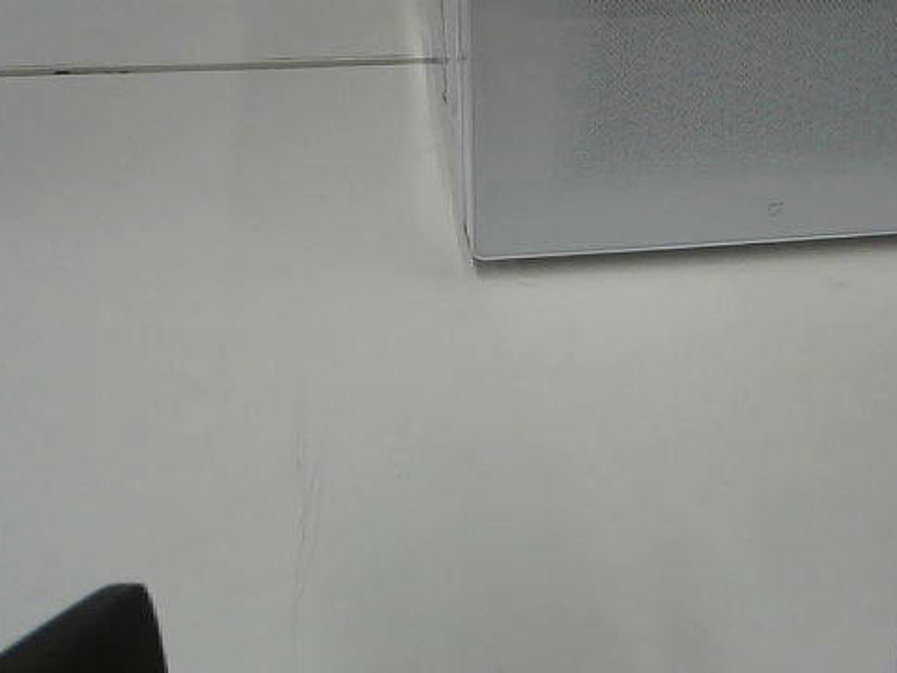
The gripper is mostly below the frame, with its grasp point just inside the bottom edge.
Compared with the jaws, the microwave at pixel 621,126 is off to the right.
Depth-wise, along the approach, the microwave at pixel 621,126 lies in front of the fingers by 15.9 in.
